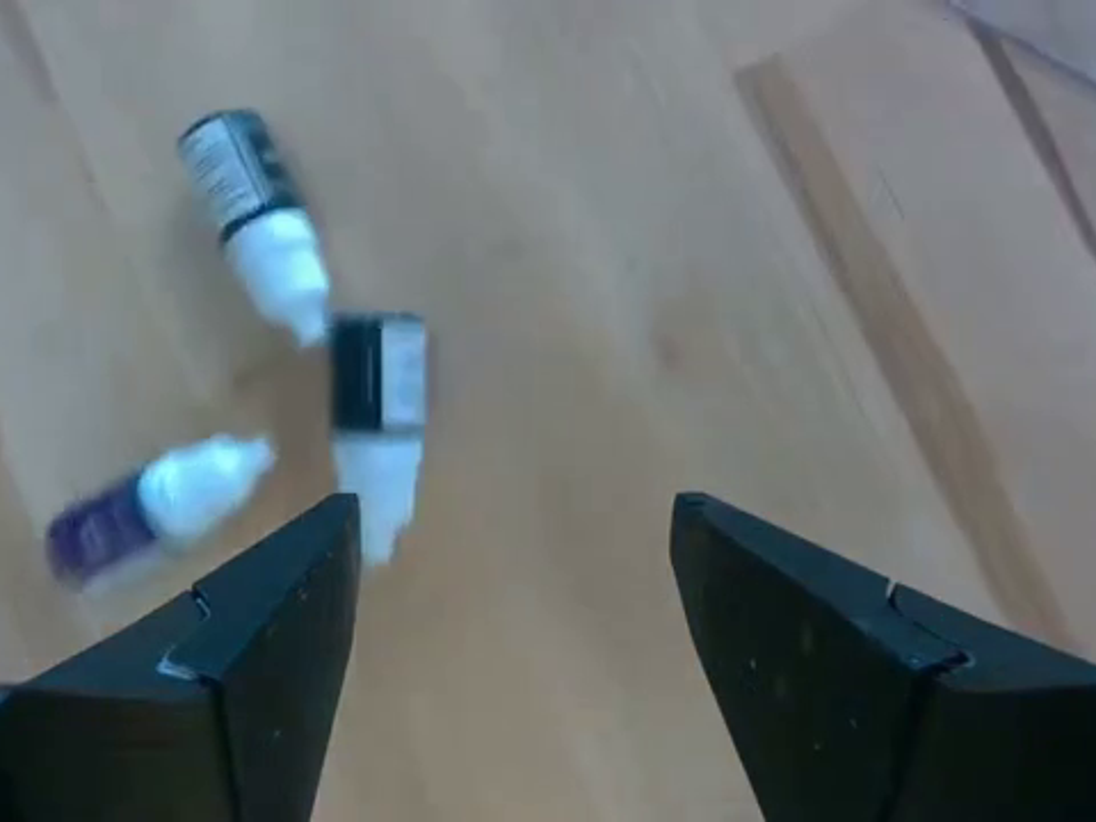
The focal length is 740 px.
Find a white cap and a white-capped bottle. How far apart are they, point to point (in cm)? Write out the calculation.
White cap: at (275, 259), depth ≈ 15.0 cm
White-capped bottle: at (245, 186), depth ≈ 14.9 cm
Gap in the image plane ≈ 1.5 cm
Depth gap = 15.0 - 14.9 = 0.1 cm
Straight-line distance = √(gap in the image plane² + depth gap²) = √(1.5² + 0.1²) = 1.5 cm
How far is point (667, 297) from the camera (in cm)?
14.9
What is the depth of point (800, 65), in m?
0.145
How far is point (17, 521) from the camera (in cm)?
16.8
